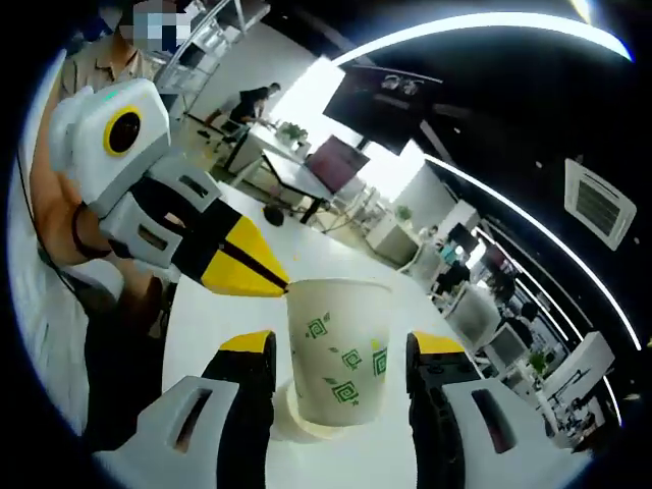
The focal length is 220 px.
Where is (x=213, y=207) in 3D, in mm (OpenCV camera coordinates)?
(-89, -22, 136)

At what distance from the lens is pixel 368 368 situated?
0.113 m

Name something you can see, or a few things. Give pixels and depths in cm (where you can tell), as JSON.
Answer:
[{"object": "forearm", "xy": [63, 209]}, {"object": "white table", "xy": [199, 331], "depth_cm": 24.0}]

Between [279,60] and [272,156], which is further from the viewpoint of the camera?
[279,60]

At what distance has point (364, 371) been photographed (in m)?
0.112

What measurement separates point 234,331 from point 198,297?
0.261ft

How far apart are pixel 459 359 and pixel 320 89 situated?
515.6 centimetres

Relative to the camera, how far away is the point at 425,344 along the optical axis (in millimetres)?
90

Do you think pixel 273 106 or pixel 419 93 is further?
pixel 273 106

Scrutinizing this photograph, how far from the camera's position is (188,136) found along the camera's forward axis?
271.6 cm

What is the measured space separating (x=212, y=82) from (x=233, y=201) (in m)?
4.628

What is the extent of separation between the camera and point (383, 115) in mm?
777

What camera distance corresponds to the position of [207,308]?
0.924 feet

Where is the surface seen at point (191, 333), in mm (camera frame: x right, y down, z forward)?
(-204, 134, 227)

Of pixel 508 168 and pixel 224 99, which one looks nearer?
pixel 508 168

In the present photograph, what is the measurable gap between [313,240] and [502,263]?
9.150 ft

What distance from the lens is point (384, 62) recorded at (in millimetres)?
2696

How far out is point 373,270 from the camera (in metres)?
0.938
